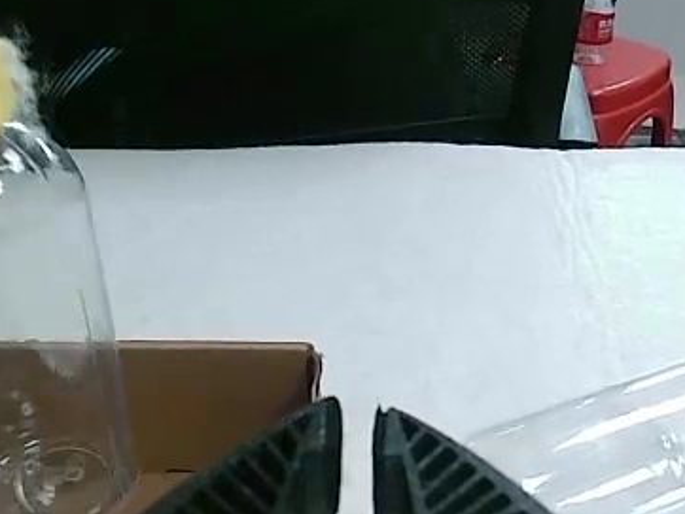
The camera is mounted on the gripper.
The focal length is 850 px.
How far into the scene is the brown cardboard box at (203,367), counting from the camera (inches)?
9.5 in

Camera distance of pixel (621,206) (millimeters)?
397 mm

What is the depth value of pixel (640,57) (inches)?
56.5 in

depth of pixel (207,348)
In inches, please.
9.4 in

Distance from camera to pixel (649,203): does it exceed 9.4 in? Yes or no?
yes

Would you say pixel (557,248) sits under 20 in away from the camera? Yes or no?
yes

